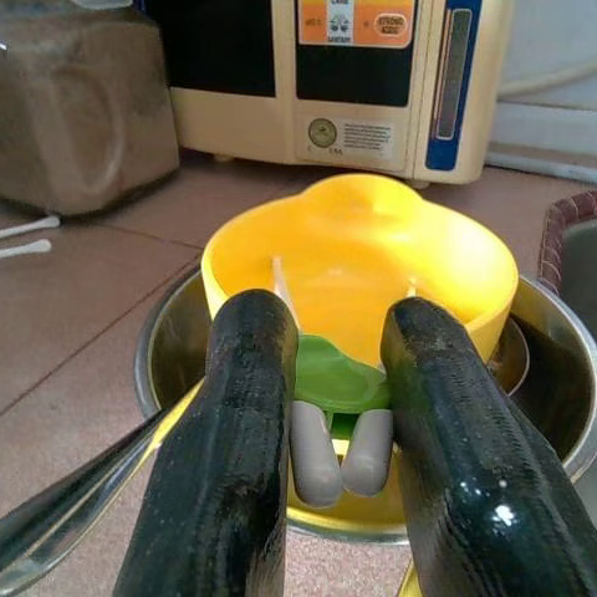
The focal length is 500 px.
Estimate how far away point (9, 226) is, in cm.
31.4
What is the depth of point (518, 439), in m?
0.062
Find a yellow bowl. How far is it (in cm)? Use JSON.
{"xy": [360, 243], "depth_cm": 22.8}
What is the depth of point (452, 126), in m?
0.299
